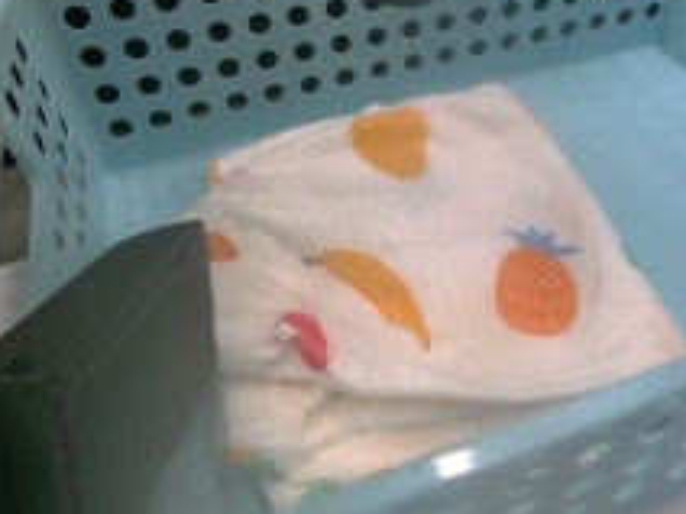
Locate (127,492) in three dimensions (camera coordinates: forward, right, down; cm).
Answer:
(7.5, -2.1, 2.3)

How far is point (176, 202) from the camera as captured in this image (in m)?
0.281

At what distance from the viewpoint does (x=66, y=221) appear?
234mm

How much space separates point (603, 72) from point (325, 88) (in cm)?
13.0

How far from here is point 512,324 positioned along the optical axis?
20.9cm

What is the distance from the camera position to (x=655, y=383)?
0.371 ft

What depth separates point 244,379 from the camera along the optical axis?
0.198m

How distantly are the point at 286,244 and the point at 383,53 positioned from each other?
108 millimetres

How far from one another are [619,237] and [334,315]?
0.110 m

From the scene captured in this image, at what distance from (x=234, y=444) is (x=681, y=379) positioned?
0.387 ft

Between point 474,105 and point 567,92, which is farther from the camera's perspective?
point 567,92

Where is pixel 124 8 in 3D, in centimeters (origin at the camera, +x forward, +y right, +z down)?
(25.9, -7.7, -9.0)

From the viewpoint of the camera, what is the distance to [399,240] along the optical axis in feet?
0.756

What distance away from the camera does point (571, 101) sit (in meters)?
0.298

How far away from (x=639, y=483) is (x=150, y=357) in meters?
0.130

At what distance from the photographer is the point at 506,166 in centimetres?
25.1

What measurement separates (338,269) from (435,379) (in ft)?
0.162

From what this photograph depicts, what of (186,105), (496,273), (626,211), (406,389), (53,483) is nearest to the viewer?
(53,483)

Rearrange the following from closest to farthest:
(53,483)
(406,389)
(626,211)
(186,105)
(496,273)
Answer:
(53,483) → (406,389) → (496,273) → (626,211) → (186,105)

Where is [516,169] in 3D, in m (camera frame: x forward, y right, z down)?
(0.249, 0.063, -0.032)

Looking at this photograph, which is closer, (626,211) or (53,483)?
(53,483)

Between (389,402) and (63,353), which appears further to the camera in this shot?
(389,402)

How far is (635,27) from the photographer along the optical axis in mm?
310
